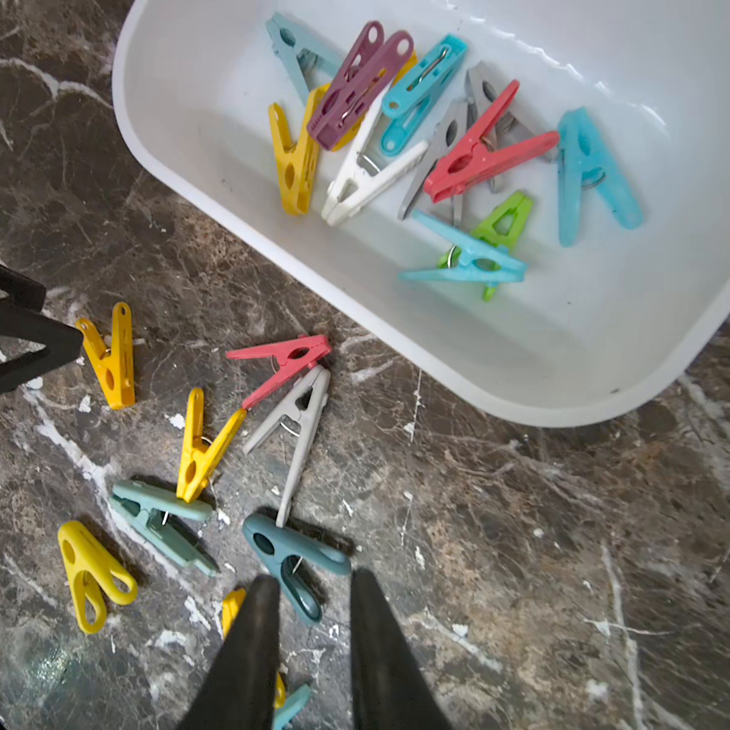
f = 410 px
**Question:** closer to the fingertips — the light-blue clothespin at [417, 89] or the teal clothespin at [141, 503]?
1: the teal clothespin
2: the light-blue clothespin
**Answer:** 1

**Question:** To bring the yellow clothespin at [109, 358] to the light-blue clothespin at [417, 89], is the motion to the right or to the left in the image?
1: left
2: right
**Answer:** 2

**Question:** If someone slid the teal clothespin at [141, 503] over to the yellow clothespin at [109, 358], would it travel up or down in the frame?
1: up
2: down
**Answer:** 1

